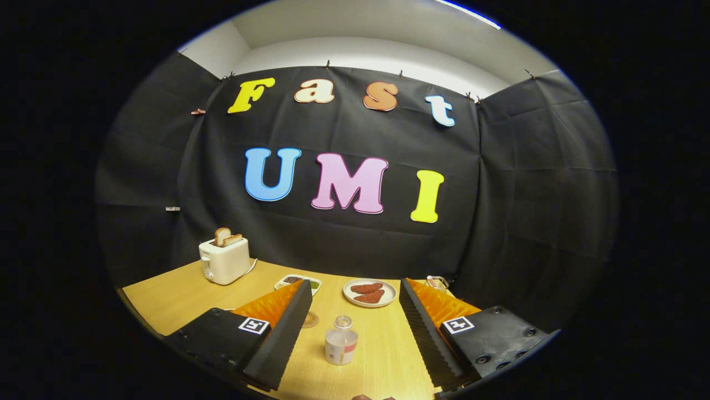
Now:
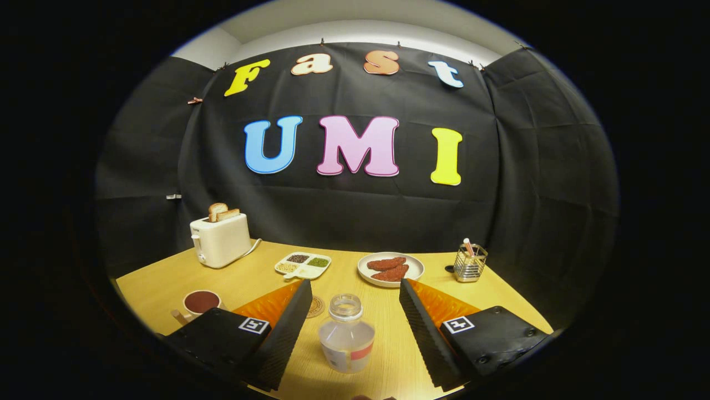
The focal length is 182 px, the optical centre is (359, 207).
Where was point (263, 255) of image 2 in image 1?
[262, 274]
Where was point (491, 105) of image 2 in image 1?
[478, 143]
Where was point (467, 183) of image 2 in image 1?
[443, 220]
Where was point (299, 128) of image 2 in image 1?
[297, 161]
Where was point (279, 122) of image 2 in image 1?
[280, 152]
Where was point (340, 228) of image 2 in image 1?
[328, 254]
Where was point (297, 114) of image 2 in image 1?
[296, 147]
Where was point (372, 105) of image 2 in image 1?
[366, 143]
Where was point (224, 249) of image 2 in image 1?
[230, 269]
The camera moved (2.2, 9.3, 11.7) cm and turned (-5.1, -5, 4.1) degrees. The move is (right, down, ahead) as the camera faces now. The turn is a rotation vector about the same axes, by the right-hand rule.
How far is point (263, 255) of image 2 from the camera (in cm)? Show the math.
In image 1: (262, 274)
Lens distortion: too large to triangulate
Estimated depth ≈ 56.7 cm
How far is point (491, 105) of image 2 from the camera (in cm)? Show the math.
In image 1: (478, 143)
Lens distortion: too large to triangulate
Estimated depth ≈ 66.6 cm
